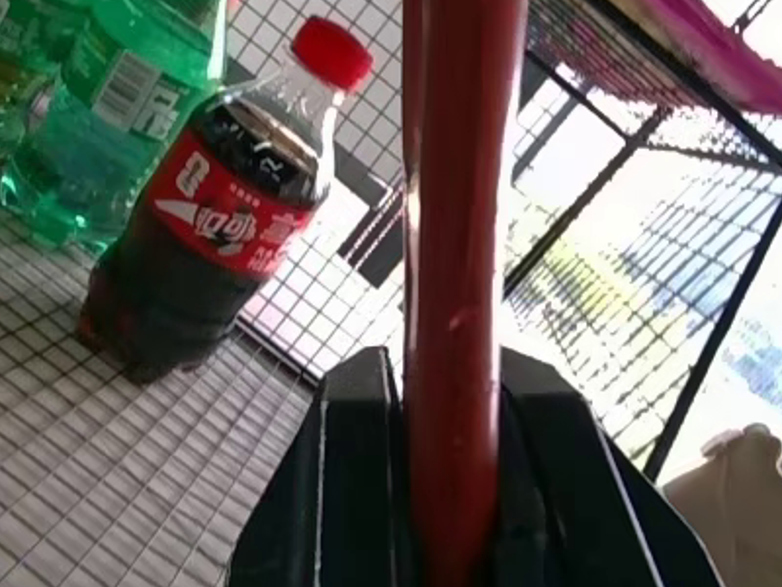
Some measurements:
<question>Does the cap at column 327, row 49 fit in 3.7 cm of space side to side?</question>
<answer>Yes.</answer>
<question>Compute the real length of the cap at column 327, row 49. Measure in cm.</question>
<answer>Approx. 2.8 cm.</answer>
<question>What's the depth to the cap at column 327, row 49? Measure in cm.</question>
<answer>Approx. 26.8 cm.</answer>
